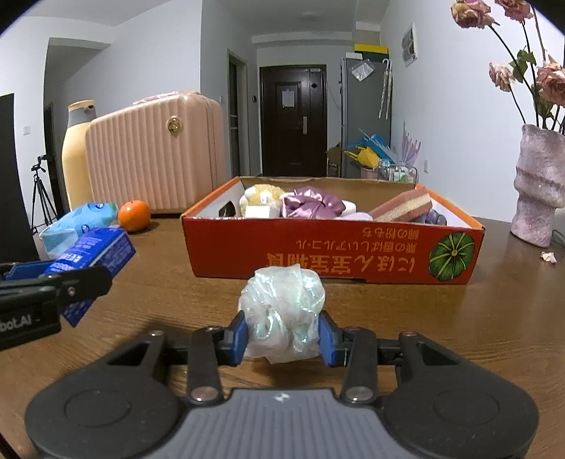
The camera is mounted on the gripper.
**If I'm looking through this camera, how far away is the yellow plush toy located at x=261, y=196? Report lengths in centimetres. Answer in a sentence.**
From the lens, the yellow plush toy located at x=261, y=196 is about 33.3 cm away.

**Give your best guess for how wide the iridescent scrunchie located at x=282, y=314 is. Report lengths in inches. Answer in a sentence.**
The real-world width of the iridescent scrunchie located at x=282, y=314 is close to 1.5 in.

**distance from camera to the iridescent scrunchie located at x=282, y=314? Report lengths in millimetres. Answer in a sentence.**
The iridescent scrunchie located at x=282, y=314 appears at a camera distance of 128 mm.

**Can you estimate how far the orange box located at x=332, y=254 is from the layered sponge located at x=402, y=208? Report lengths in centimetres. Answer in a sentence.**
Going straight from the layered sponge located at x=402, y=208 to the orange box located at x=332, y=254 covers 11.0 cm.

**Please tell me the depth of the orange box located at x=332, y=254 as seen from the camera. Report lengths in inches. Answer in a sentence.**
In this image, the depth of the orange box located at x=332, y=254 is roughly 10.0 in.

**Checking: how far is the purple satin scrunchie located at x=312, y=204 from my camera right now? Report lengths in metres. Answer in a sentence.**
The z-distance from the camera to the purple satin scrunchie located at x=312, y=204 is 0.317 m.

